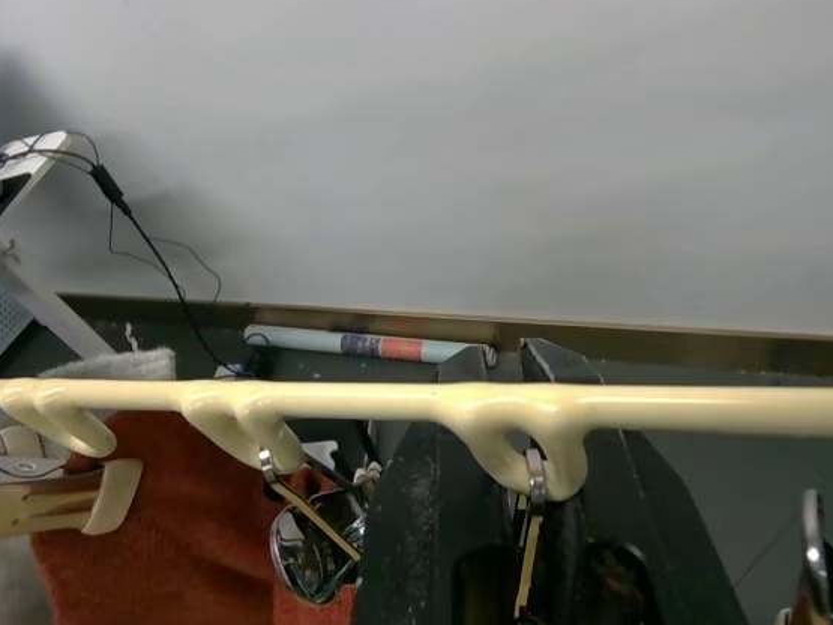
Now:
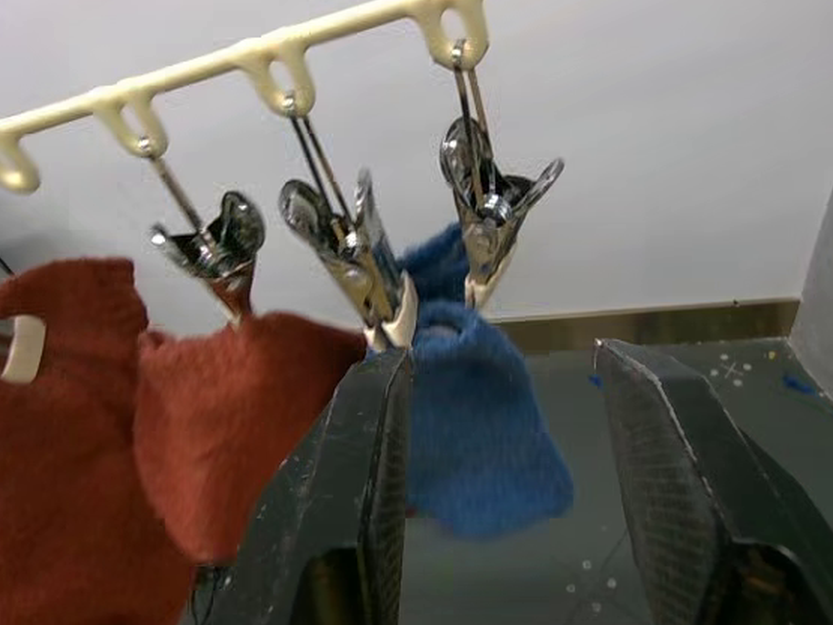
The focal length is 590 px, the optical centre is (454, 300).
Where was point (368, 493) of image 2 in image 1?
on the gripper
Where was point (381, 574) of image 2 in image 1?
on the gripper
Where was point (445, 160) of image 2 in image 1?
moved
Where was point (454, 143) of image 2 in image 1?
moved
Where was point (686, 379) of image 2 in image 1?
on the gripper
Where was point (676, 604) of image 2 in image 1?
on the gripper
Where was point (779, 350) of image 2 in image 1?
out of view
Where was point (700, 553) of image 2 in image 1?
on the gripper
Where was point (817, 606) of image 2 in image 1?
on the gripper
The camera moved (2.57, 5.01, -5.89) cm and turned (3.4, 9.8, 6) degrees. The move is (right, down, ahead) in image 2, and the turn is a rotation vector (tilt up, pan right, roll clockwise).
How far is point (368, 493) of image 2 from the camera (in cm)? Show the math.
In image 1: it moves with the camera, so can't triangulate
Estimated depth ≈ 6.5 cm
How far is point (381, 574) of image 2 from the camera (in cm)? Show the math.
In image 1: it moves with the camera, so can't triangulate
Estimated depth ≈ 6.5 cm
